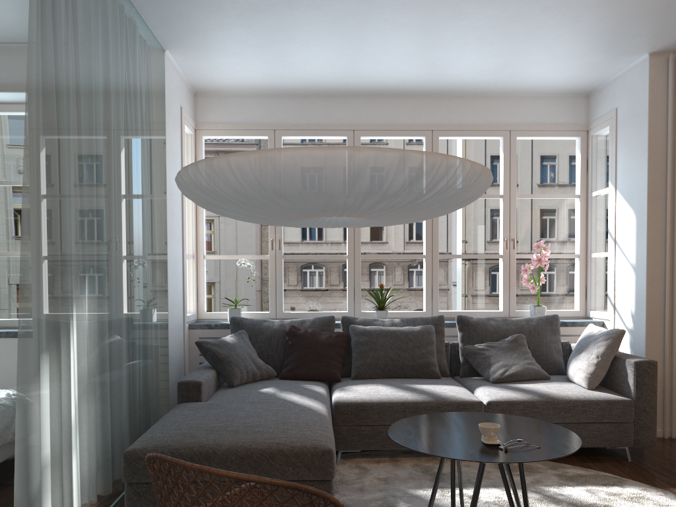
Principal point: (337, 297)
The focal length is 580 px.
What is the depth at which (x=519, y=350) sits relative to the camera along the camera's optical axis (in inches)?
171

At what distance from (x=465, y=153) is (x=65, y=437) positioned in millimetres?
55458

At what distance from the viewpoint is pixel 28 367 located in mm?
2179

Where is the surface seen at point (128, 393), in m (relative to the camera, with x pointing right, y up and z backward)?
(-1.18, -0.54, -3.30)

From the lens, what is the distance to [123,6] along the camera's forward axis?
3245mm

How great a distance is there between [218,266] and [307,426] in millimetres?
60793

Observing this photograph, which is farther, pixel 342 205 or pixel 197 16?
pixel 197 16

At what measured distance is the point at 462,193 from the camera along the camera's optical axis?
245cm

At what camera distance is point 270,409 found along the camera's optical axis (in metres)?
3.28

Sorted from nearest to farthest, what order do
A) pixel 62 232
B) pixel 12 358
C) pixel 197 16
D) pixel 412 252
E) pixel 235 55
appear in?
1. pixel 12 358
2. pixel 62 232
3. pixel 197 16
4. pixel 235 55
5. pixel 412 252

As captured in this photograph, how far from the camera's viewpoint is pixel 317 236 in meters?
61.2

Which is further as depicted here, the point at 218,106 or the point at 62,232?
the point at 218,106

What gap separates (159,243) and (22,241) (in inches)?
71.5

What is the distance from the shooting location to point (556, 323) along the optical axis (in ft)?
15.1

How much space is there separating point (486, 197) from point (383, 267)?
178ft

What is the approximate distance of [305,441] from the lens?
2.72m

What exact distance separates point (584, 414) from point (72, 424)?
2.95 m

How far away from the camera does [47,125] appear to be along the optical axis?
234 centimetres

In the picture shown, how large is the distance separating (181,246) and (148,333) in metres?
1.07

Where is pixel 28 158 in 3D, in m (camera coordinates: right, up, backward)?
(-1.16, 0.52, -2.18)

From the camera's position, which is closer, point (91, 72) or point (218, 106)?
point (91, 72)

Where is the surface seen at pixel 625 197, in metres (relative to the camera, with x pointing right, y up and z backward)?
(2.24, 0.78, -4.54)

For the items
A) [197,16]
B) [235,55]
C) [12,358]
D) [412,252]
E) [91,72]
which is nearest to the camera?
[12,358]
